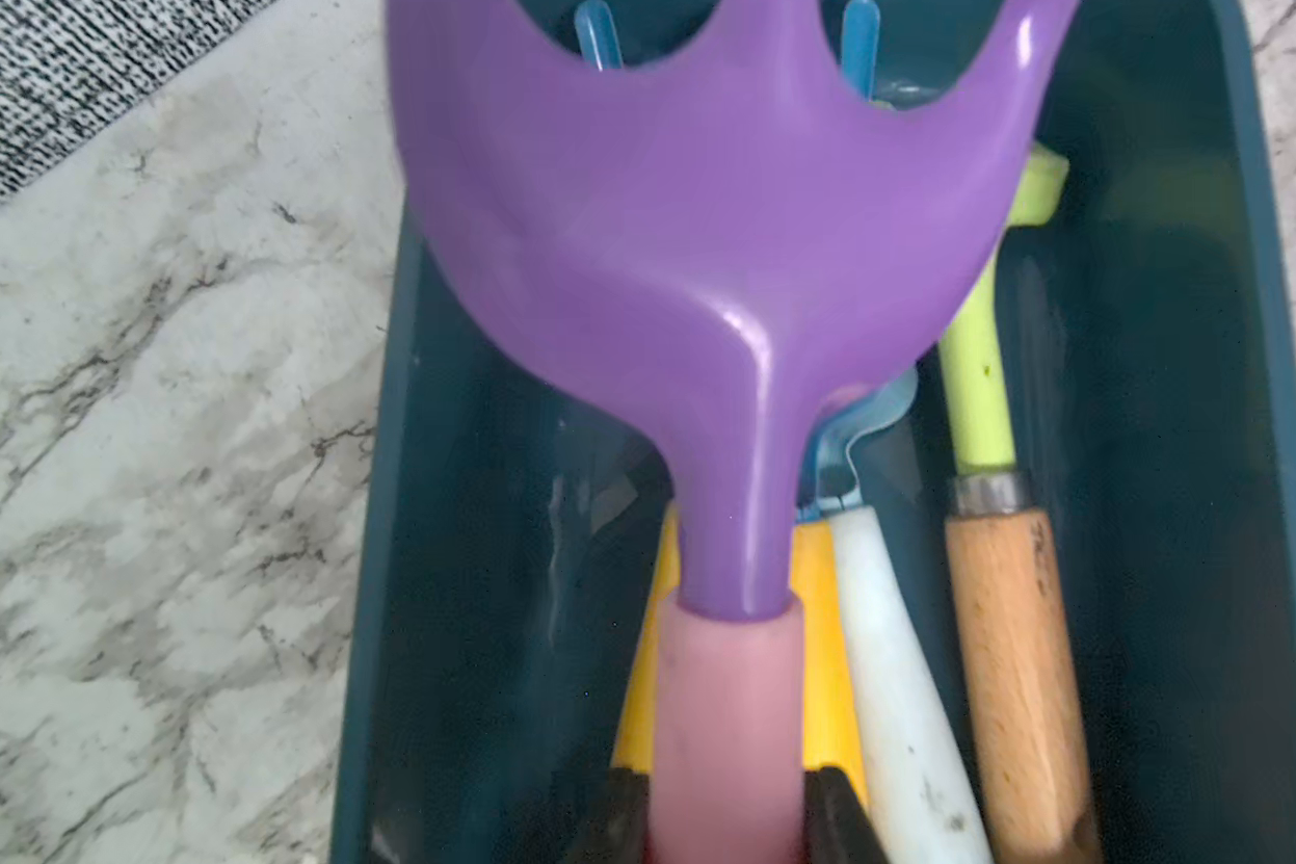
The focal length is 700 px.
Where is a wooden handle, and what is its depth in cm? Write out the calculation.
Location: (1005, 590)
Edge pixels: (973, 723), (1077, 707)
Apparent size = sqrt((1077 - 973)^2 + (723 - 707)^2) = 105 px
Real size: about 2.1 cm
Distance = focal length * real size / apparent size = 700 * 2.1 / 105 = 14.0 cm
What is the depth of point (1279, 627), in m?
0.112
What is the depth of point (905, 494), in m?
0.172
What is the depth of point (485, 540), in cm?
15.2
